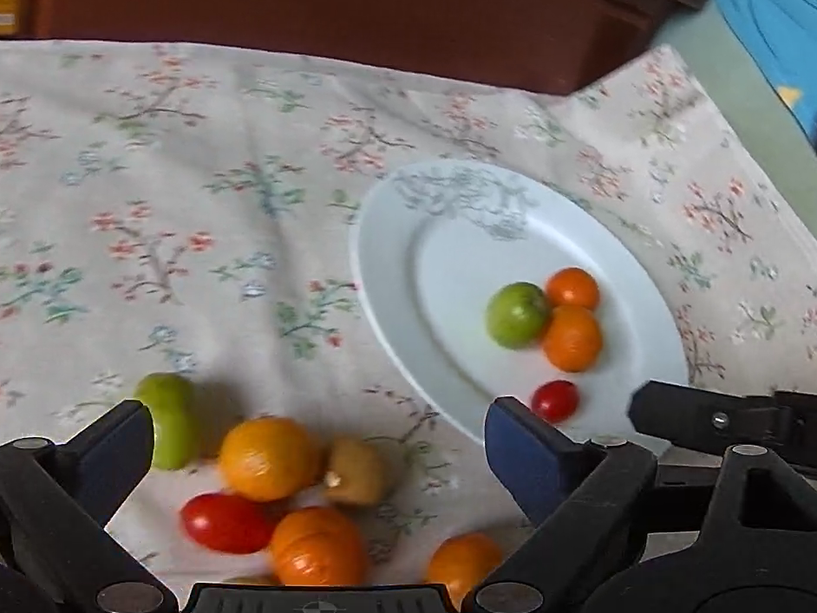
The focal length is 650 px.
Input: Report the depth value at the red cherry tomato at pixel (553, 400). (Unit: centimetres) Tell me briefly.
Output: The red cherry tomato at pixel (553, 400) sits about 26.8 cm away.
Input: Quick check: width of the green fruit at pixel (515, 318) (centimetres)? Tell me briefly.
Output: Something like 3.1 cm.
Input: Next: the green fruit at pixel (515, 318) or the white plate, which is closer to the camera? Tell me briefly.
Output: Pretty sure it's the green fruit.
Input: What is the distance between the white plate at pixel (447, 231) and the green fruit at pixel (515, 318), measured point to point (centimetres)? Tell me briefly.
Output: Around 7.6 cm, point to point.
